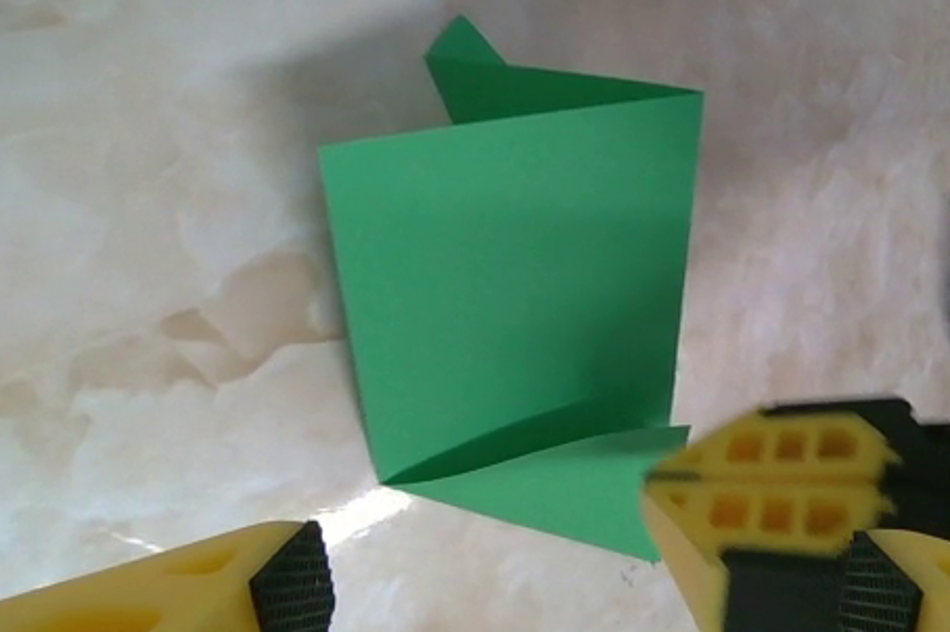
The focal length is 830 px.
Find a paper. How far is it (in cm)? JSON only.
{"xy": [513, 239], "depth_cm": 20.9}
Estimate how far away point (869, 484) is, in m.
0.19
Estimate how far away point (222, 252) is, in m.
0.19
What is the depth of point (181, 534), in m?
0.19
